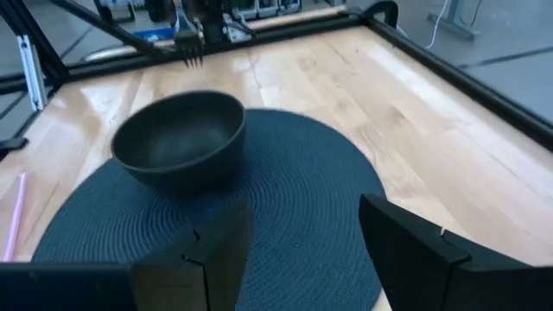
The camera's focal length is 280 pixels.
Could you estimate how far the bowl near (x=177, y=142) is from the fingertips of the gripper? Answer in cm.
30.4
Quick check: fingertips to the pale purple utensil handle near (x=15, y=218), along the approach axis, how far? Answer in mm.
192
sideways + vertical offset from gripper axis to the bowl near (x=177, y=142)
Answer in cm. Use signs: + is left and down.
14.6, 5.8
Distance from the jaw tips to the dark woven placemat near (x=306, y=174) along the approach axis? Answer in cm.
21.0
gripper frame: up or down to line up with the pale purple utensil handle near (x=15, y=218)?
down
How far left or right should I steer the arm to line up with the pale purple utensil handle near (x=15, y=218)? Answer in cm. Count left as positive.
32.9
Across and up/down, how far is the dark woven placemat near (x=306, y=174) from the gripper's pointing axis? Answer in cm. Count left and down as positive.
-2.3, 8.0
